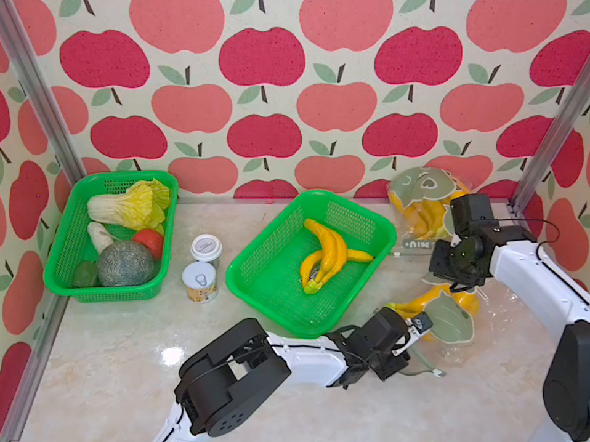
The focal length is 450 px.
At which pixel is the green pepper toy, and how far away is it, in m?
(86, 274), 1.015 m
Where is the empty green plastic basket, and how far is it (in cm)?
(267, 271), 107.7 cm
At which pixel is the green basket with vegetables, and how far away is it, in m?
(114, 236), 1.109 m
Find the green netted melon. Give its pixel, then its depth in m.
(124, 263), 0.960 m
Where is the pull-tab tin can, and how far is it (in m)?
(199, 278), 1.008 m
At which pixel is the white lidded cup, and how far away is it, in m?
(206, 248), 1.048 m
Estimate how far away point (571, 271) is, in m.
1.052
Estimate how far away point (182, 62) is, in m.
0.973
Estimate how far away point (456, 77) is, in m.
1.004
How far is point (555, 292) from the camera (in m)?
0.549
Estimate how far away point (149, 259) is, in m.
1.009
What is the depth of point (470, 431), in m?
0.850
